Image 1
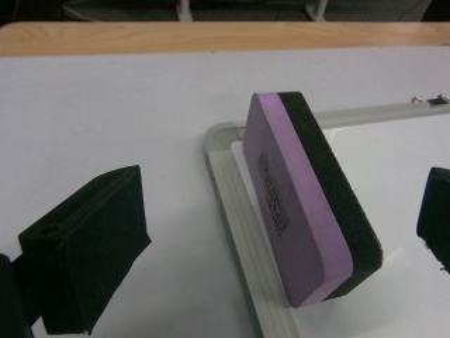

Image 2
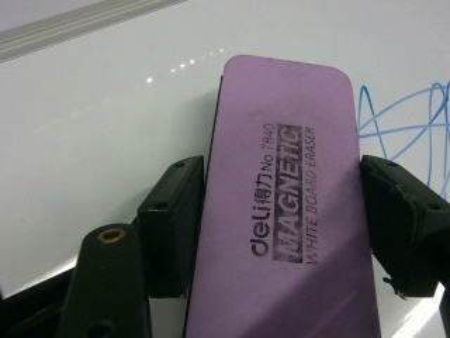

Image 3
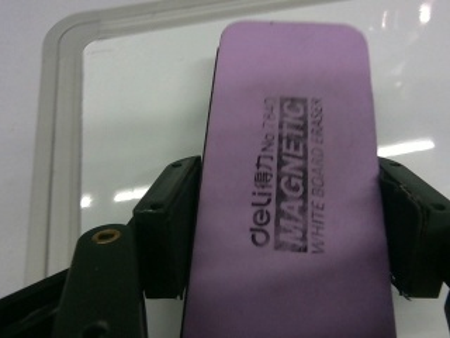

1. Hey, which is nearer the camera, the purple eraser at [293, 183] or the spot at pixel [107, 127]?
the purple eraser at [293, 183]
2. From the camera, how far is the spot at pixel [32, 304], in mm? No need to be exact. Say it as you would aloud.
sixty-four millimetres
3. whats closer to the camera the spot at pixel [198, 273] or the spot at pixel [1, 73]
the spot at pixel [198, 273]
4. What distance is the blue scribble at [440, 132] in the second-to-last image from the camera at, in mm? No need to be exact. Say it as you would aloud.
one hundred forty-four millimetres
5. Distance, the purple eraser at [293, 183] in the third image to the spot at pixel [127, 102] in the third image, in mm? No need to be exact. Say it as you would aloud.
eighty-five millimetres
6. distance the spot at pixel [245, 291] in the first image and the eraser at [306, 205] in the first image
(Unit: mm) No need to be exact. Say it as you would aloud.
sixty-six millimetres
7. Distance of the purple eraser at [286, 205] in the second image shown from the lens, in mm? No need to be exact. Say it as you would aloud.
eighty-two millimetres
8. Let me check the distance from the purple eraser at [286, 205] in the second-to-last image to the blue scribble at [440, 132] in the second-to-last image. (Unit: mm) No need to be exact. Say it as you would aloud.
one hundred fourteen millimetres
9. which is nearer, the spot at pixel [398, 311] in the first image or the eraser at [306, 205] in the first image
the eraser at [306, 205] in the first image
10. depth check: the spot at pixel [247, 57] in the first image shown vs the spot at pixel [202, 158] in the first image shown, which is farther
the spot at pixel [247, 57] in the first image shown
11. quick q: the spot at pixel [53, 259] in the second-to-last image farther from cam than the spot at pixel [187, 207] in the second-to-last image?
yes
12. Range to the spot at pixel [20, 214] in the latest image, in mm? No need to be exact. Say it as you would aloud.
one hundred twenty-nine millimetres
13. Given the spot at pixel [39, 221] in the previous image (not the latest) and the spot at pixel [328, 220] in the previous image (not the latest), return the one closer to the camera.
the spot at pixel [328, 220] in the previous image (not the latest)
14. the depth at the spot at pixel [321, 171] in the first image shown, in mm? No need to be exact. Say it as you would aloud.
one hundred thirty-seven millimetres
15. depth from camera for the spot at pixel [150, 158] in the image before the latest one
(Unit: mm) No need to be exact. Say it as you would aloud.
one hundred twenty-nine millimetres
